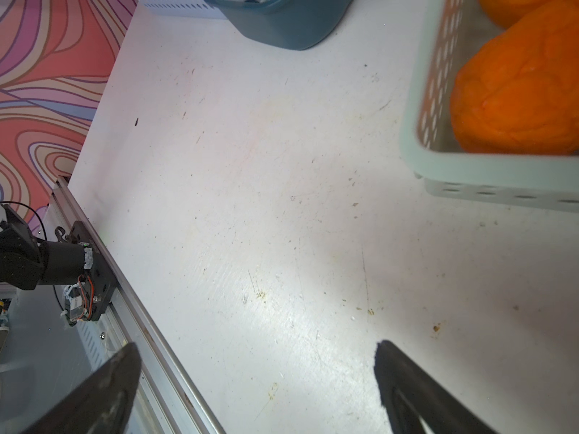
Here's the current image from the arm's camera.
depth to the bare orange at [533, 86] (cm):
11.8
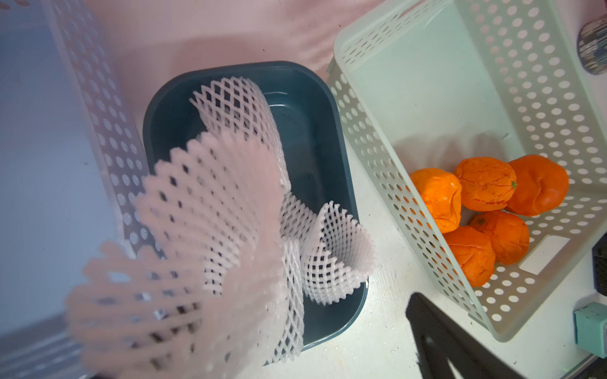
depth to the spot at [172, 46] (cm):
22.5
